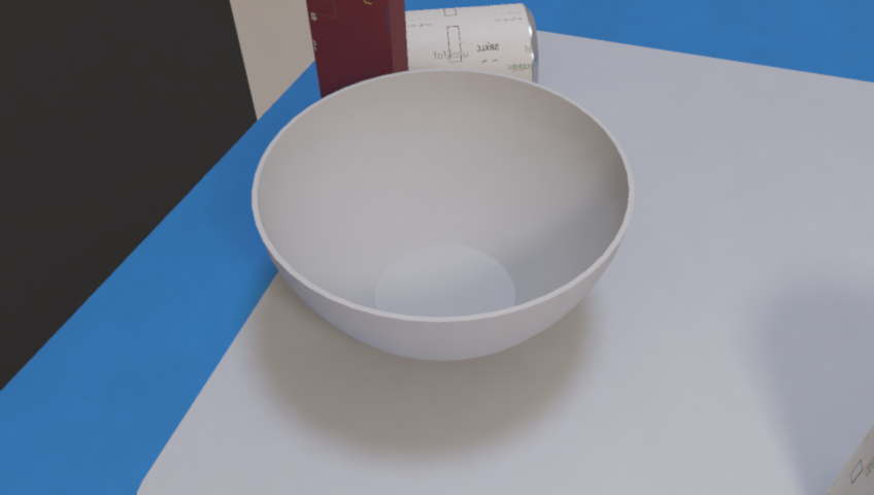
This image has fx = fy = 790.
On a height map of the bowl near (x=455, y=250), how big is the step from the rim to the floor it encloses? About 8.2 centimeters
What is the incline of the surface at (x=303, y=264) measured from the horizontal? About 60°
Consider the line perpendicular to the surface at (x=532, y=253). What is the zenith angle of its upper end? About 50°
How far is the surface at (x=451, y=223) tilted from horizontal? About 47°
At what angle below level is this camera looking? About 46°
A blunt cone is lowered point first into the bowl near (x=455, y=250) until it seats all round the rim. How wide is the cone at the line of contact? About 16.5 centimeters
